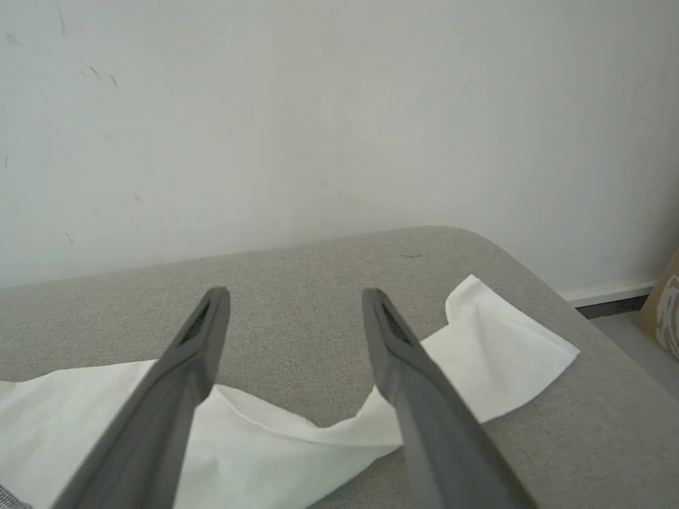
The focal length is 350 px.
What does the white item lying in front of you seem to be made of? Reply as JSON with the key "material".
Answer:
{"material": "fabric"}
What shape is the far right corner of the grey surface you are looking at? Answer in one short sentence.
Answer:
The far right corner is rounded.
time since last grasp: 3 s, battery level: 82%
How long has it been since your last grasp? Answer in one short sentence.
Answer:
It has been 3 seconds since my last grasp.
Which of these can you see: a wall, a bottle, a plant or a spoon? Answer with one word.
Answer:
Wall
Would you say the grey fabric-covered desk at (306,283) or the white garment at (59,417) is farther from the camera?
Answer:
The grey fabric-covered desk.
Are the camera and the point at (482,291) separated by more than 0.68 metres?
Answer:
No.
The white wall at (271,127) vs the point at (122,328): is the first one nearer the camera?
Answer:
No.
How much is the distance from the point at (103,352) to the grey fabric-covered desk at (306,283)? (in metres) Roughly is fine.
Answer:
About 0.18 metres.
